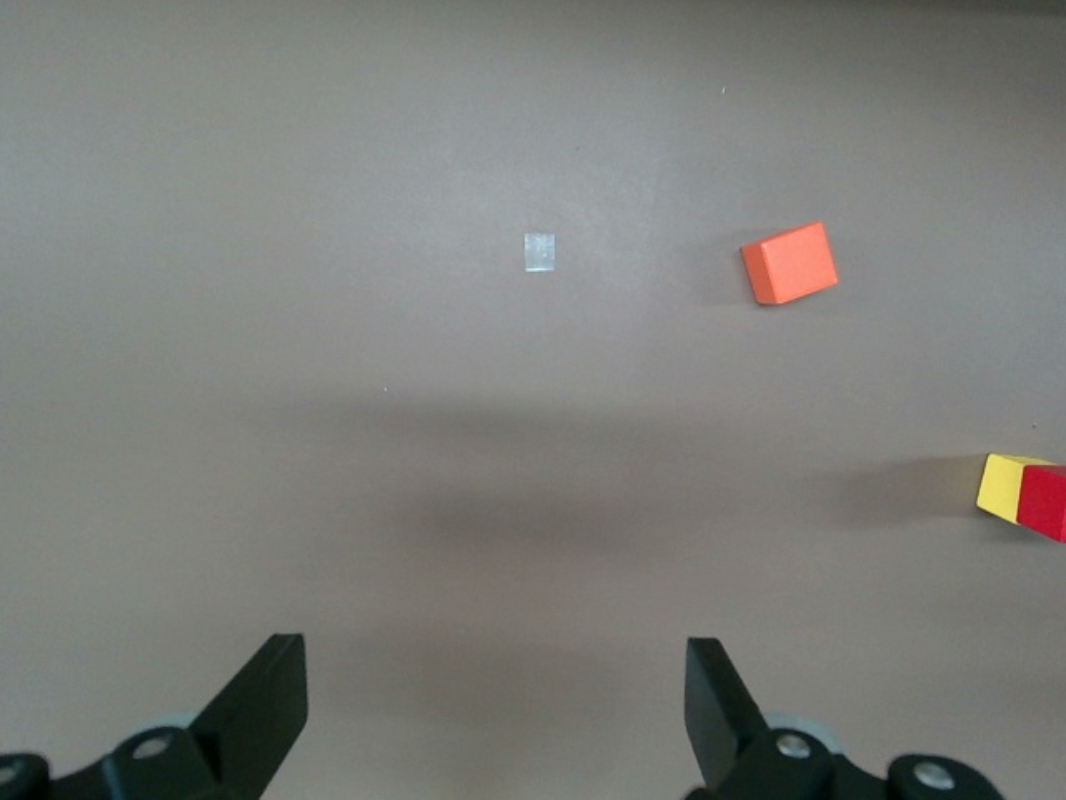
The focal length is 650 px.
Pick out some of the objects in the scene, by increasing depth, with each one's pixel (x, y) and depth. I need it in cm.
1. orange cube: [790, 265], 49.0 cm
2. small clear plastic square: [538, 247], 53.3 cm
3. yellow block: [1000, 487], 54.5 cm

